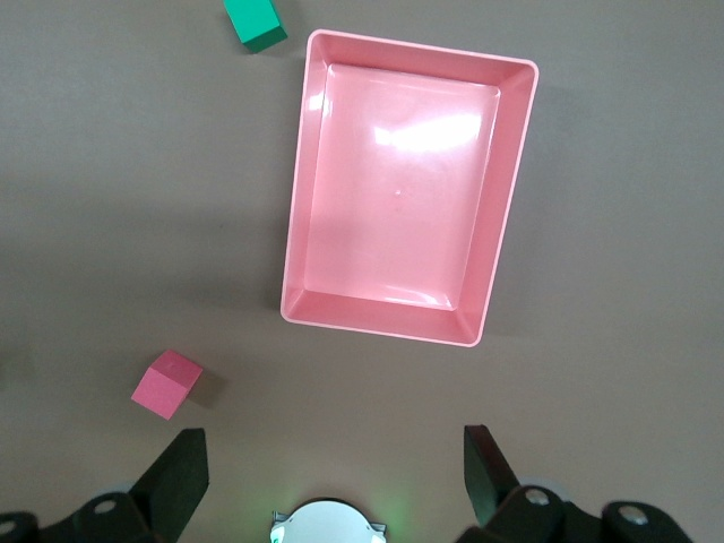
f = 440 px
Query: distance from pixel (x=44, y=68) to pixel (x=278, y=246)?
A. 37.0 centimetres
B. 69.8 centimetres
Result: A.
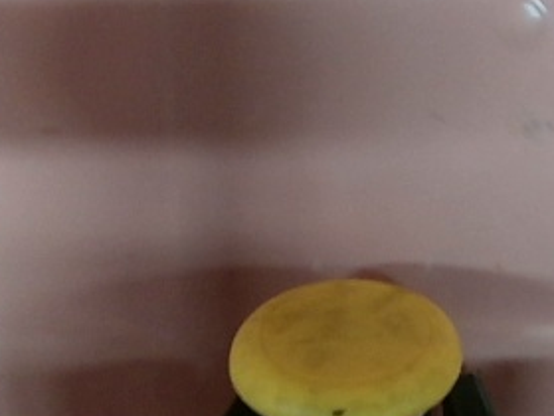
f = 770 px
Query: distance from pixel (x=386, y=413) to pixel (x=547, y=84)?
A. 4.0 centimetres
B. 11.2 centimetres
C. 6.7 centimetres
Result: C.
